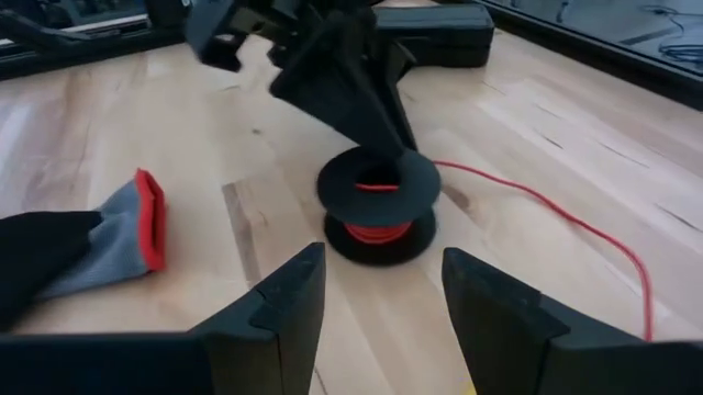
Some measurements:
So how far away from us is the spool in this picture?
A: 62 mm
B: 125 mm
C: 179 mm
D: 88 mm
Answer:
C
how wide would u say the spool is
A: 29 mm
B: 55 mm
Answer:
B
